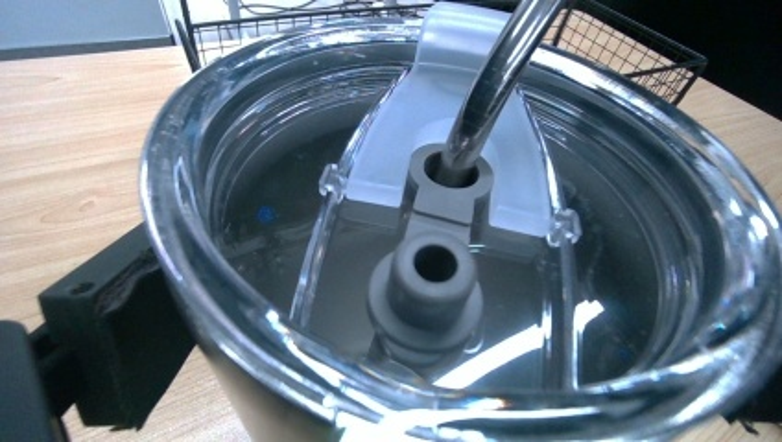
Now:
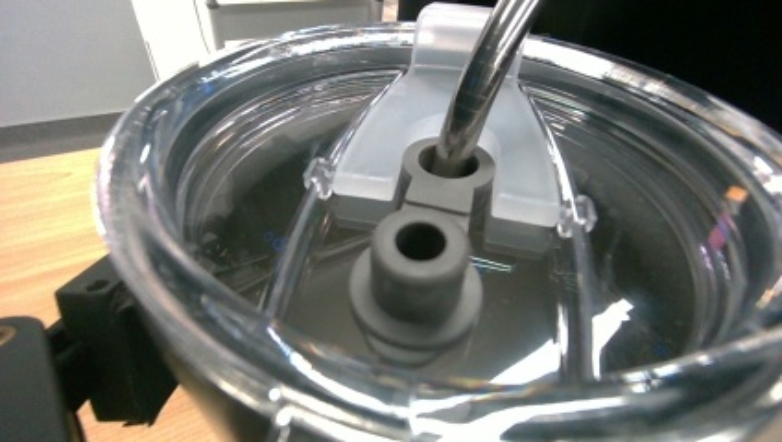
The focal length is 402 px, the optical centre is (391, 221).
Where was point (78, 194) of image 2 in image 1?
[65, 99]
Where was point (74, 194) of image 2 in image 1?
[61, 99]
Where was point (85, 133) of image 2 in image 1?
hidden
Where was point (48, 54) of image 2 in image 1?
out of view
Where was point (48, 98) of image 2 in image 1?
[47, 21]
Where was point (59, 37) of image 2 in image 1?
out of view
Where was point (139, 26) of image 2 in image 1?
out of view
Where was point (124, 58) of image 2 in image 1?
out of view
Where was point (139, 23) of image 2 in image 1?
out of view
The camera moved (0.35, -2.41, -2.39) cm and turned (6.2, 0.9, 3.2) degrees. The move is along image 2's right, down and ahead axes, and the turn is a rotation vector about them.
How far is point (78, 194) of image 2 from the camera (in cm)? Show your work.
Match in image 1: (65, 99)
Lens distortion: small
Without the rotation = (65, 99) rotated by (-6.2, -0.9, -3.2) degrees = (57, 162)
Parallax in y = 162 - 194 = -32 px
Pixels from centre = 162 - 221 = -59 px
Depth = (focal length * move down - pixels from centre * move ahead) / parallax = (402 * (-2.41) - (-59) * (-2.39)) / (-32) = (-968.82 - 141.01) / (-32) = -1109.83 / (-32) = 34.7 cm
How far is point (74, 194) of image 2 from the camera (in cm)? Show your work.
Match in image 1: (61, 99)
Lens distortion: small
Without the rotation = (61, 99) rotated by (-6.2, -0.9, -3.2) degrees = (53, 162)
Parallax in y = 162 - 194 = -32 px
Pixels from centre = 162 - 221 = -59 px
Depth = (focal length * move down - pixels from centre * move ahead) / parallax = (402 * (-2.41) - (-59) * (-2.39)) / (-32) = (-968.82 - 141.01) / (-32) = -1109.83 / (-32) = 34.7 cm
